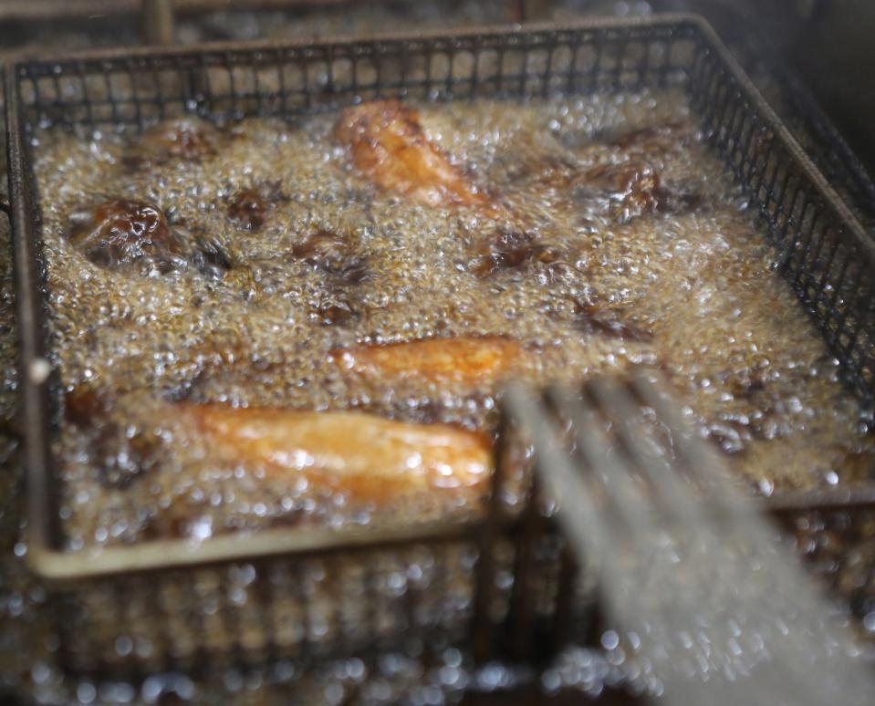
In the real world, the longest dimension of the golden brown sausage at pixel x=348, y=450 is about 100 mm.
The physical width of the golden brown sausage at pixel x=348, y=450 comes out to 24 mm.
